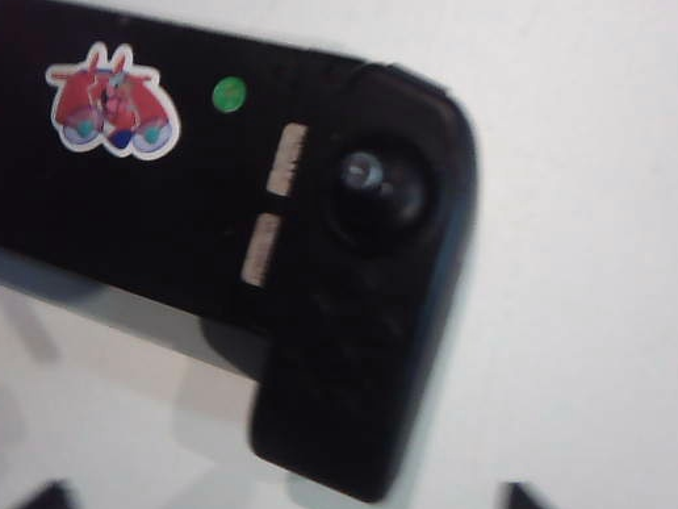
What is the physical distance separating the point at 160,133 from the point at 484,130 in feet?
0.306

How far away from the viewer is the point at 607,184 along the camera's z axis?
0.162 meters

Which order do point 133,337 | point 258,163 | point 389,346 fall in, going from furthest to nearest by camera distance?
point 133,337 > point 258,163 > point 389,346

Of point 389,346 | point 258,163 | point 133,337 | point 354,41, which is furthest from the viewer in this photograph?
point 133,337

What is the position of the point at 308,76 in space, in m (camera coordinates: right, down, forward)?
(-0.008, -0.047, 0.162)

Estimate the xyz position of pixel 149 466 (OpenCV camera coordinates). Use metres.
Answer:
(-0.069, 0.077, 0.217)

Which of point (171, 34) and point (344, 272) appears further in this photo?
point (171, 34)

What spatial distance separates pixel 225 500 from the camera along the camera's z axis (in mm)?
206

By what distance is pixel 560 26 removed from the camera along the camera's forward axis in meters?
0.166

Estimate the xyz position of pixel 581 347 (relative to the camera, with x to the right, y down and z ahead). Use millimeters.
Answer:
(67, 26, 165)

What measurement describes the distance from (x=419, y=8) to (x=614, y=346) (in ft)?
0.366

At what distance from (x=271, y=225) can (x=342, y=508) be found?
97mm

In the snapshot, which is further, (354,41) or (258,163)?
(354,41)

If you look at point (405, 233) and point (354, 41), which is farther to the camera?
point (354, 41)

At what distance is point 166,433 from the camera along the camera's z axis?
0.700ft

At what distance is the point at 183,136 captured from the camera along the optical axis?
172mm

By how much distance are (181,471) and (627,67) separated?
0.190 metres

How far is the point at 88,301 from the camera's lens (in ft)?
0.731

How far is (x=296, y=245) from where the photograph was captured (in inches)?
5.83

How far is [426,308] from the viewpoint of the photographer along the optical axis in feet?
0.450

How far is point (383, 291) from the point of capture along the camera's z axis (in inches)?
5.47

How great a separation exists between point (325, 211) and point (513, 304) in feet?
0.212

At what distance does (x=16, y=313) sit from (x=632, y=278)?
218 mm
